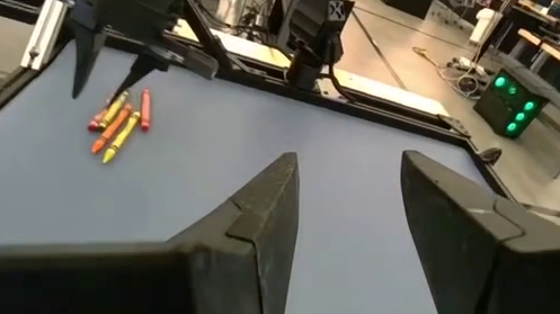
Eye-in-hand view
To get the red crayon at (145, 91) out of the picture by the shortest sideways route, do I slide it right or left?
=> left
To slide the orange crayon at (110, 129) toward the centre of the photo, which side of it should you push on, right or left?
=> left
If the photo were rotated a quarter turn clockwise, would the yellow crayon at (110, 152) end up nearer the top or bottom?
=> top
